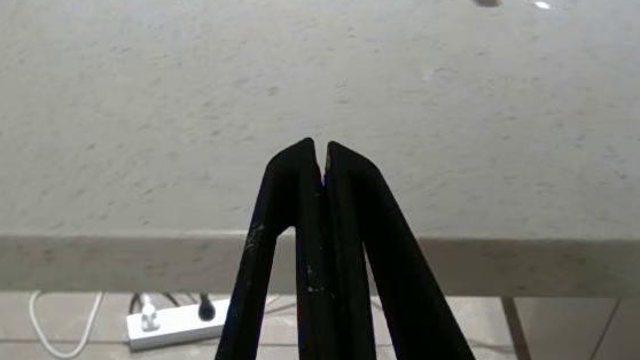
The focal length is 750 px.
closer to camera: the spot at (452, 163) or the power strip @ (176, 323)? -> the spot at (452, 163)
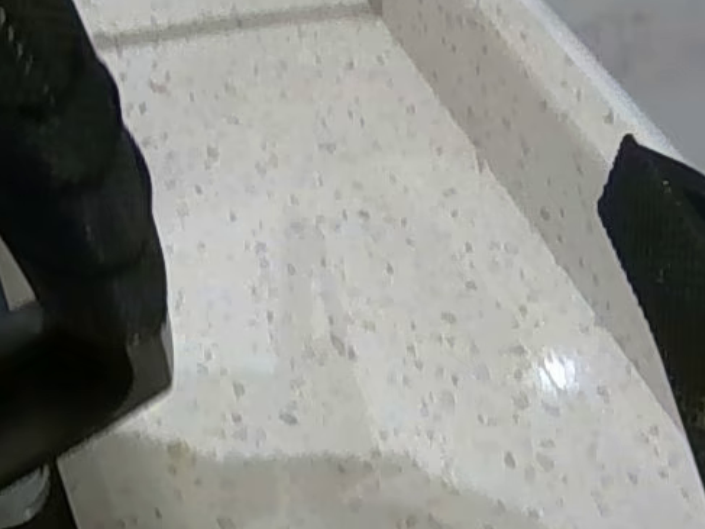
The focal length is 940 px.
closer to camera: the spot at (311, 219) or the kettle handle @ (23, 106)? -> the kettle handle @ (23, 106)
